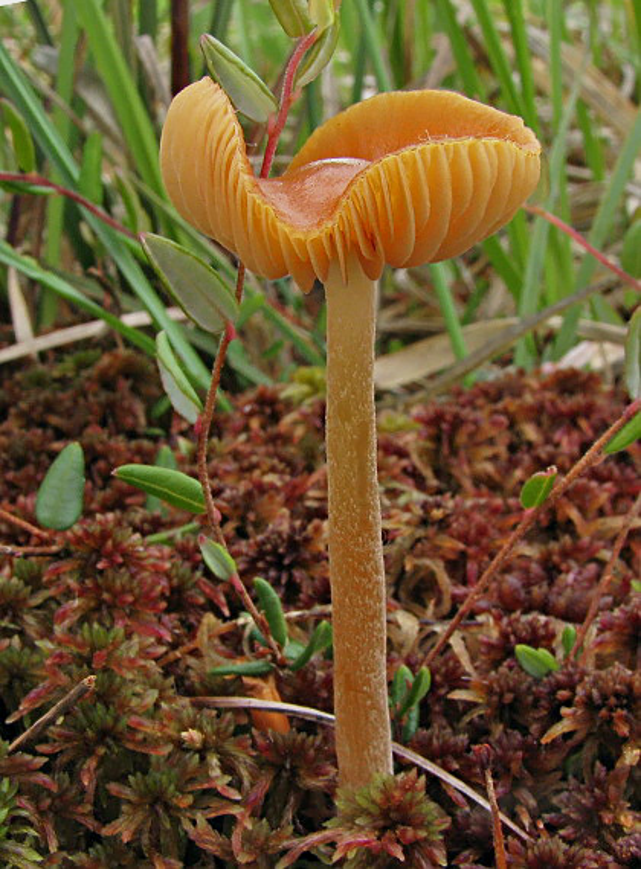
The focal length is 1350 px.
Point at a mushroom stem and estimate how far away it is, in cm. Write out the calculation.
Position in the image: (357, 532)
Endpoints: (348, 262), (362, 784)
Apparent size = √((362 - 348)² + (784 - 262)²) = 522 px
Physical size ≈ 5.0 cm
Depth = focal length · physical size / apparent size = 1350 · 5.0 / 522 = 12.9 cm
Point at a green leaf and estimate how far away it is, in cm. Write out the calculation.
Position in the image: (191, 282)
Endpoints: (145, 234), (226, 320)
Apparent size = √((226 - 145)² + (320 - 234)²) = 118 px
Physical size ≈ 1.1 cm
Depth = focal length · physical size / apparent size = 1350 · 1.1 / 118 = 12.6 cm
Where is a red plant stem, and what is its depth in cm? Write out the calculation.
Position in the image: (225, 346)
Endpoints: (280, 662), (312, 31)
Apparent size = √((312 - 280)² + (662 - 31)²) = 632 px
Physical size ≈ 5.5 cm
Depth = focal length · physical size / apparent size = 1350 · 5.5 / 632 = 11.7 cm
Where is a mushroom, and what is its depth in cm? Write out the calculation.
Position in the image: (350, 243)
Endpoints: (350, 109), (356, 785)
Apparent size = √((356 - 350)² + (785 - 109)²) = 676 px
Physical size ≈ 5.9 cm
Depth = focal length · physical size / apparent size = 1350 · 5.9 / 676 = 11.8 cm
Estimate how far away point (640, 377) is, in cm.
14.2
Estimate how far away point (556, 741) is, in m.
0.147
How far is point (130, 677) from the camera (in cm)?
14.1
